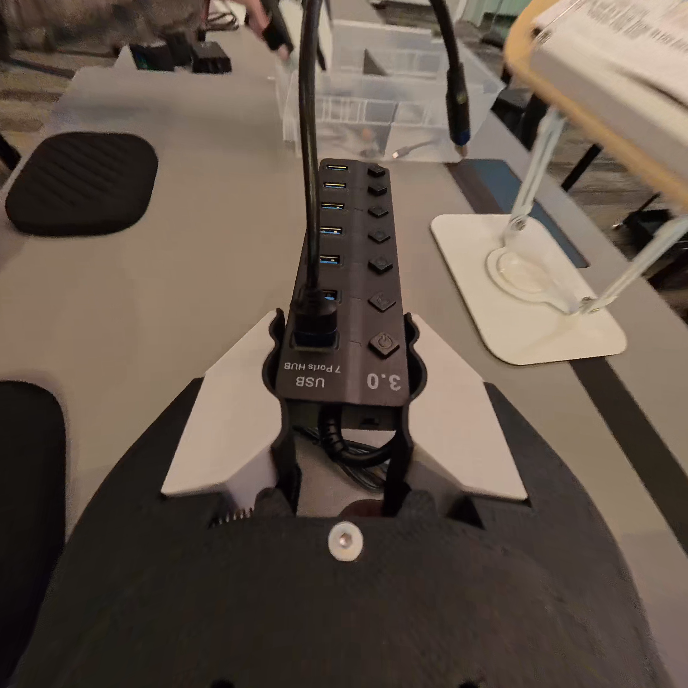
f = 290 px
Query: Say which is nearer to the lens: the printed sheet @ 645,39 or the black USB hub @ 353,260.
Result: the black USB hub
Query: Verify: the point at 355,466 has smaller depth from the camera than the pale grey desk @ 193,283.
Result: yes
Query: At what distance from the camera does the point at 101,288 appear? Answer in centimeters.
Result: approximately 27.6 cm
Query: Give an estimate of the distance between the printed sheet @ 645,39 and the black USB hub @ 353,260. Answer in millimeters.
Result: approximately 271 mm
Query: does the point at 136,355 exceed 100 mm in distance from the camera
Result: yes
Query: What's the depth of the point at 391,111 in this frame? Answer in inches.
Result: approximately 15.3 in
